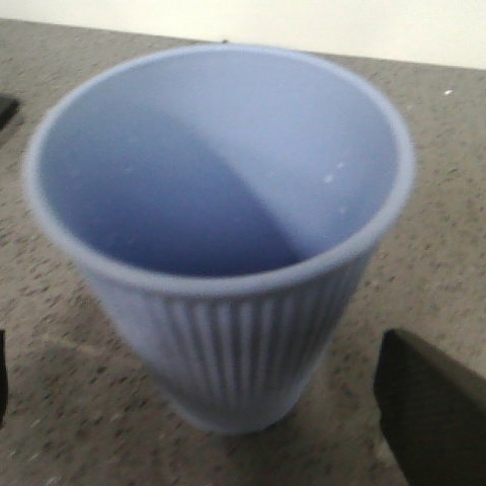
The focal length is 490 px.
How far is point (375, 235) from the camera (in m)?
0.089
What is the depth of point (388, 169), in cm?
10.4
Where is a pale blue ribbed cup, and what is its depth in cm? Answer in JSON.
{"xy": [221, 186], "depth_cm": 15.5}
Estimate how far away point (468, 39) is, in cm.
29.5
